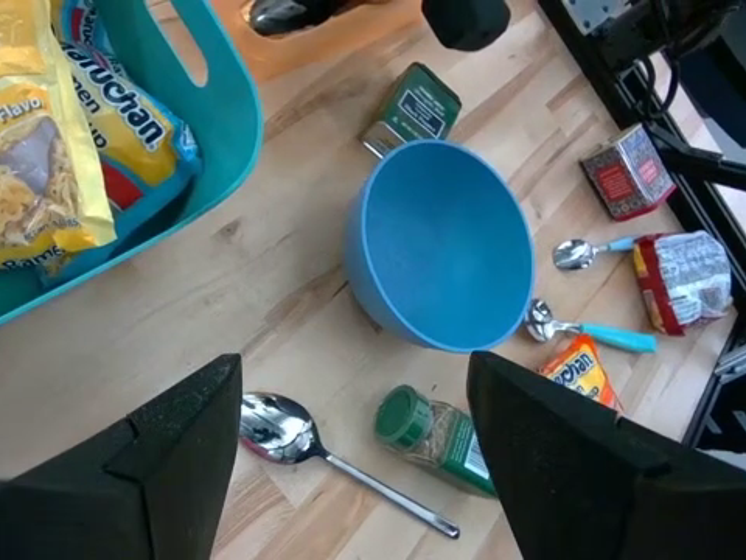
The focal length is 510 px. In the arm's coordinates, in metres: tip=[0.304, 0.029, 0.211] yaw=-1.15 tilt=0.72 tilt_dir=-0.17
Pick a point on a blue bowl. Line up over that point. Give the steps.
Blue bowl: at (440, 269)
Going straight down, the gripper lands at: (167, 393)
Offset right in the image ≈ 0.208 m
Offset up in the image ≈ 0.100 m
Image right, in the arm's axes = (cos(yaw), sin(yaw)) = (cos(-1.15), sin(-1.15)) = (0.408, -0.913)
Image up, in the arm's axes = (-sin(yaw), cos(yaw)) = (0.913, 0.408)
Move = offset right * image right + offset up * image up = 0.208 * (0.408, -0.913) + 0.100 * (0.913, 0.408) = (0.176, -0.149) m
Goal = tip + move = (0.304, 0.029) + (0.176, -0.149) = (0.480, -0.120) m
Distance to move = sqrt(0.176^2 + (-0.149)^2) = 0.231 m
Lined up to begin with (within 0.02 m)? 0.231 >= 0.02, so no
